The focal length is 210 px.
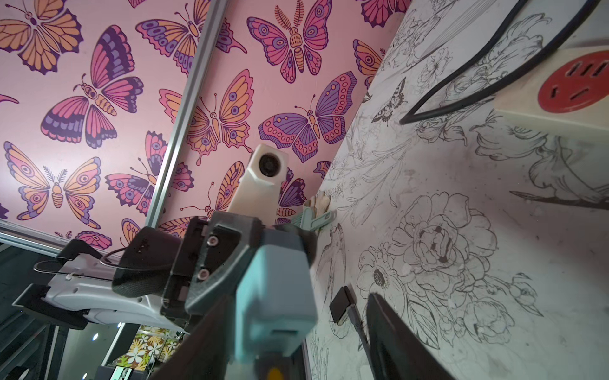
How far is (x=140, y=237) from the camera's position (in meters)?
0.206

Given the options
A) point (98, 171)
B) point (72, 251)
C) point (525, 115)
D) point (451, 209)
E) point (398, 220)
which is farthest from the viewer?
point (98, 171)

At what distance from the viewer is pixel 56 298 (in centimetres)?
27.0

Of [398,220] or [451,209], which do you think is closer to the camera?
[451,209]

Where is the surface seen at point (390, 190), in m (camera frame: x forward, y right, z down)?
(0.306, 0.131, 0.006)

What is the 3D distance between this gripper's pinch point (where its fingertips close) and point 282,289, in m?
0.013

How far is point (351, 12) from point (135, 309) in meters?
0.704

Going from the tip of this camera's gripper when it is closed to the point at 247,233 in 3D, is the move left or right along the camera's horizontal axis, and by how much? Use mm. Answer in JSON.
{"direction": "left", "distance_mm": 27}

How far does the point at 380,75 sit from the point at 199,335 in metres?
0.542

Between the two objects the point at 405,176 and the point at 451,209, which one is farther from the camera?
the point at 405,176

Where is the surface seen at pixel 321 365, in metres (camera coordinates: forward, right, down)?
(0.306, 0.032, 0.240)

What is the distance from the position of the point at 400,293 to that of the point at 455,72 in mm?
251

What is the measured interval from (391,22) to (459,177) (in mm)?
530

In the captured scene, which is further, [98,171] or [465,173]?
[98,171]

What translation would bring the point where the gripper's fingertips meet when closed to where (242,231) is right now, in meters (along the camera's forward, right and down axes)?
(0.020, -0.031, -0.028)

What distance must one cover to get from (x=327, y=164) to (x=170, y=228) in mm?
510

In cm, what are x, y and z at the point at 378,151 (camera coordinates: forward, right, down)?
(37.4, 13.8, -5.6)

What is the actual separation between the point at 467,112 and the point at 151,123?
0.660 m

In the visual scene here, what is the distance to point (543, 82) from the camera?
0.152m

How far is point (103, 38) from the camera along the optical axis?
49.5cm

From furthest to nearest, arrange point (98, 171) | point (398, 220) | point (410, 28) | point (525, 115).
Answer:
point (98, 171) > point (410, 28) > point (398, 220) > point (525, 115)

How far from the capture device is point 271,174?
204 millimetres

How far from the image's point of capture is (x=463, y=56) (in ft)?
0.890

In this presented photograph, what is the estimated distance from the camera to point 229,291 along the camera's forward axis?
0.119 m

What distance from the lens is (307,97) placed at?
0.584 metres

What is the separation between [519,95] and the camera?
16.4 centimetres

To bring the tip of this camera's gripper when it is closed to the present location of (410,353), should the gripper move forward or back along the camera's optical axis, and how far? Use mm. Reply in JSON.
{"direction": "back", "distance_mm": 32}
